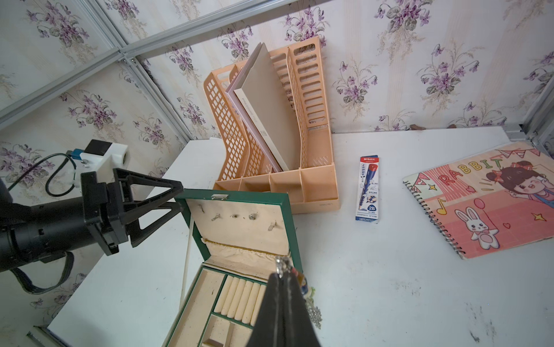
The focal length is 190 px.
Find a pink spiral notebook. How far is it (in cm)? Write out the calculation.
Pixel: (485, 201)
Endpoints: (473, 155), (499, 250)
Size in pixels = √((499 - 473)² + (250 - 155)²) = 98 px
Physical size ≈ 21.8 cm
Depth = focal length × physical size / size in pixels = 190 × 21.8 / 98 = 42.3 cm
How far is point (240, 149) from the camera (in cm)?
70.3
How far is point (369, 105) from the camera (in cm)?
60.6
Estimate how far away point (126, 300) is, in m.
0.497
